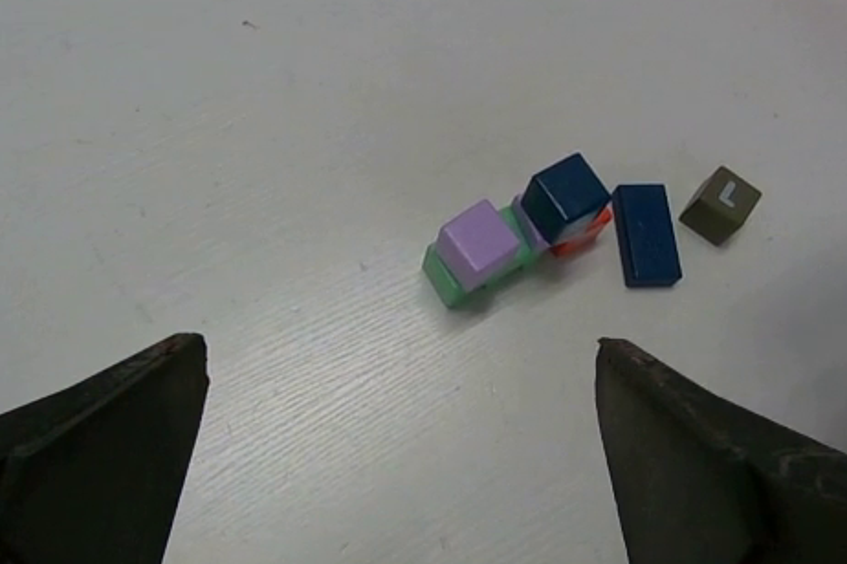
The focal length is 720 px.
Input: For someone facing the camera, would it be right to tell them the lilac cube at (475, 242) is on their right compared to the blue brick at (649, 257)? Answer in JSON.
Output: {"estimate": "yes"}
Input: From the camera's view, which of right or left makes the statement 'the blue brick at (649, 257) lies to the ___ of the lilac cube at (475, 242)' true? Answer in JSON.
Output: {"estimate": "right"}
